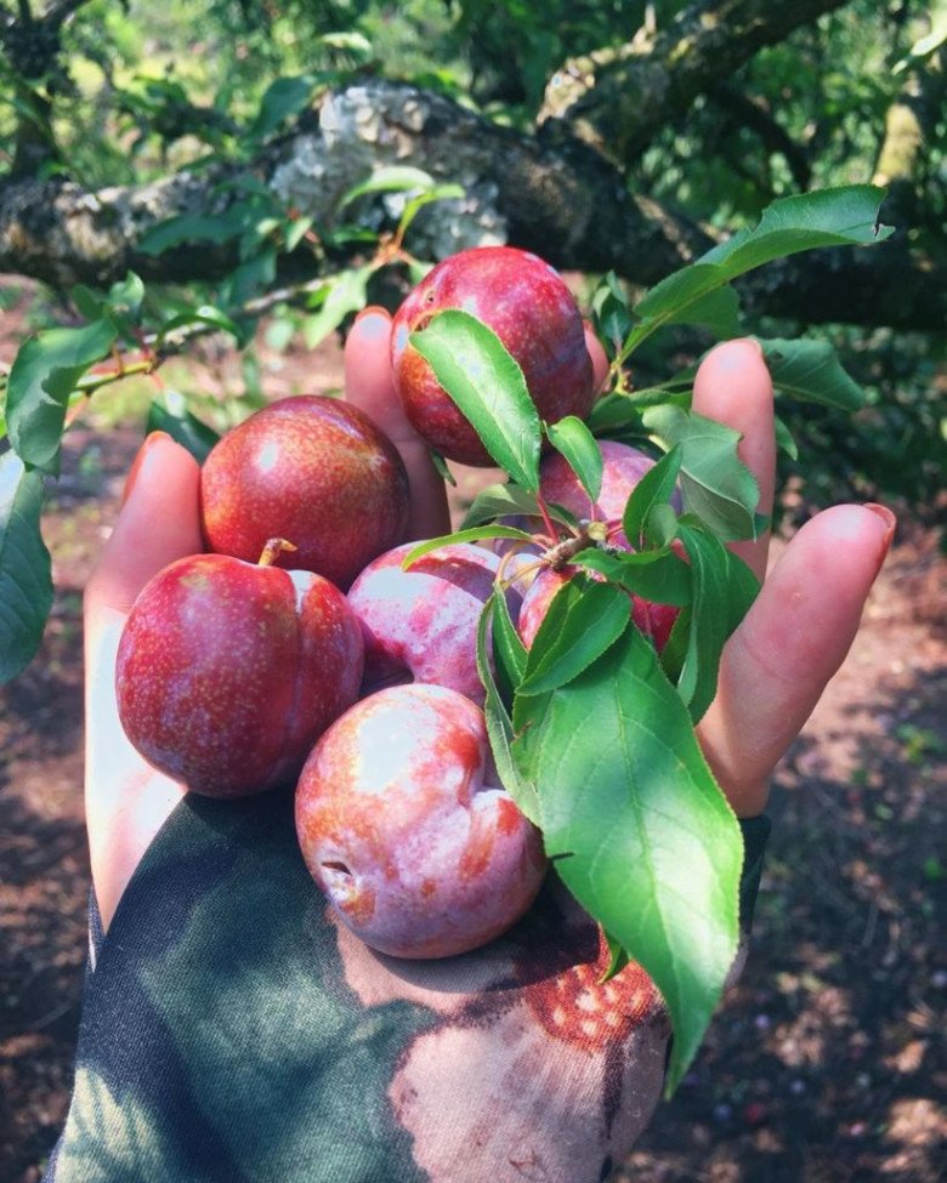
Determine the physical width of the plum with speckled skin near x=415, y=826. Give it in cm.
5.3 centimetres
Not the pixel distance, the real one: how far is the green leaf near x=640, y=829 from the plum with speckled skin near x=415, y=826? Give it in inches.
2.0 inches
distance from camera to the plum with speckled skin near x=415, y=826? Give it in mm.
318 millimetres
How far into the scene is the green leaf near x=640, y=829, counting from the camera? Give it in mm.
287 millimetres
